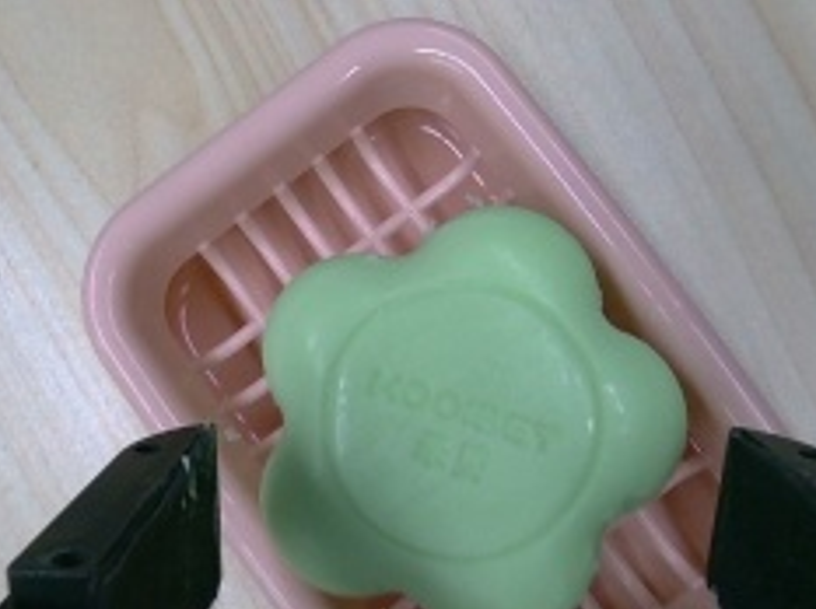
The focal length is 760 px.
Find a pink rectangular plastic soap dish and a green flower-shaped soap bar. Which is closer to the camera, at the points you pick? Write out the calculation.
Pink rectangular plastic soap dish: pixel (400, 138), depth ≈ 14.2 cm
Green flower-shaped soap bar: pixel (488, 414), depth ≈ 10.5 cm
Comparison: 10.5 < 14.2
Answer: green flower-shaped soap bar
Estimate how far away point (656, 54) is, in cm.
15.6
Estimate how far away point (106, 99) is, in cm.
16.5
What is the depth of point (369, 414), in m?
0.106
